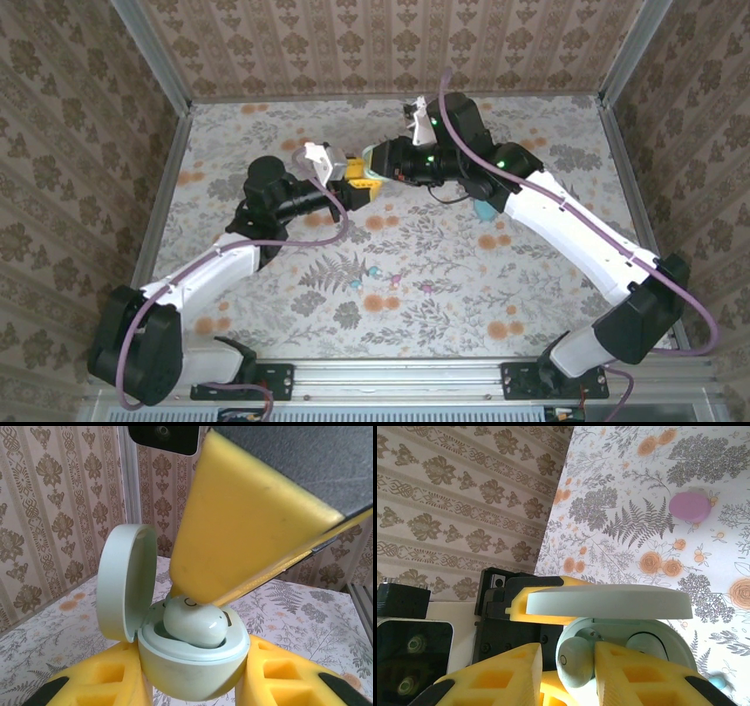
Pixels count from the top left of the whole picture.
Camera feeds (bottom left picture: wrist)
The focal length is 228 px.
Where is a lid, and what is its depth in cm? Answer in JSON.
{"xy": [123, 584], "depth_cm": 6.0}
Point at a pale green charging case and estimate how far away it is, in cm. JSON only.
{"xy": [189, 662], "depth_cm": 6.3}
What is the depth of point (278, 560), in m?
0.05
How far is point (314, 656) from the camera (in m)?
0.43
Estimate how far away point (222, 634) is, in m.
0.07
